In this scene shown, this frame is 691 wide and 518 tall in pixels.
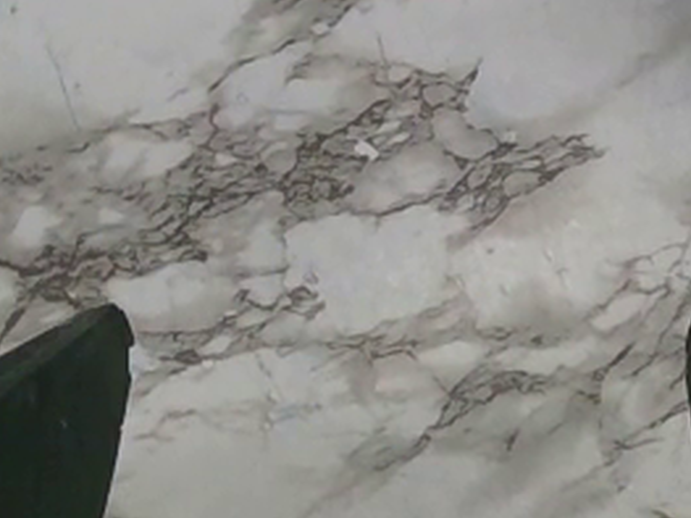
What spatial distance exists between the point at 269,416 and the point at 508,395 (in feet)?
0.27

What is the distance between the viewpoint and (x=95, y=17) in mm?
353

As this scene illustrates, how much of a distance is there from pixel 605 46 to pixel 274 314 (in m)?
0.17

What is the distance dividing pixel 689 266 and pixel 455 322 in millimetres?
97

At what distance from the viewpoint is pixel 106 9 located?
1.162 feet

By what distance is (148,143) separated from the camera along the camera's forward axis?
0.35 metres

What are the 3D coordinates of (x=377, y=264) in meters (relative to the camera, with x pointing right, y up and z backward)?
(0.012, -0.002, -0.356)

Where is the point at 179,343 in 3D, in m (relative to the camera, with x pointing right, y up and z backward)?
(-0.052, -0.026, -0.338)

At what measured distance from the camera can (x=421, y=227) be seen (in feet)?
1.19

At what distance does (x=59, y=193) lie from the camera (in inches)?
13.37

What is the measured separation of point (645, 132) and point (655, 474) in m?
0.13

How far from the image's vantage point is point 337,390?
0.34 meters

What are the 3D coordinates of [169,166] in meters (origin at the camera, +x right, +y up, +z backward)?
(-0.057, 0.031, -0.349)

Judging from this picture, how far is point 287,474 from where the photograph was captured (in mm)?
337

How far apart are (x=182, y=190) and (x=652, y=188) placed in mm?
175

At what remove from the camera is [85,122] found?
0.34m

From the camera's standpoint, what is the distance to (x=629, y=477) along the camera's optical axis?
360 millimetres

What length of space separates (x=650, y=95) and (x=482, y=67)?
0.07 m
